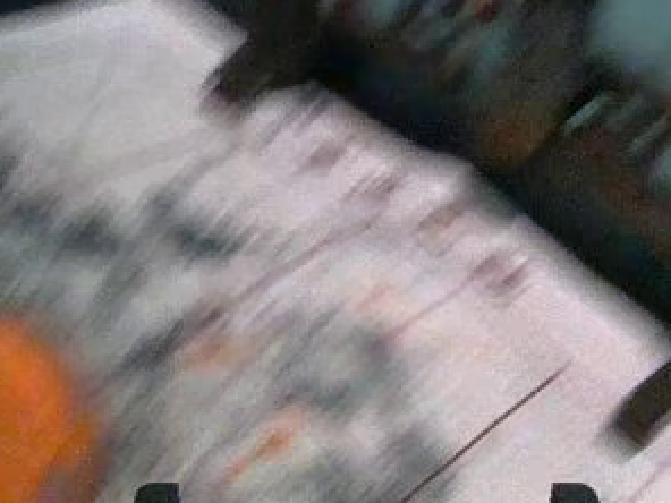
Input: Is the point at (588, 118) less than 0.8 meters away from where the picture was taken?
A. No B. Yes
Output: B
Input: whats closer to the camera the point at (134, 316) or the point at (477, 243)
A. the point at (134, 316) B. the point at (477, 243)
Output: A
Input: Tell me how far into the scene the point at (334, 381) sits, measured from the camera.
A. 0.319 meters B. 0.141 meters C. 0.481 meters D. 0.212 meters
Output: A
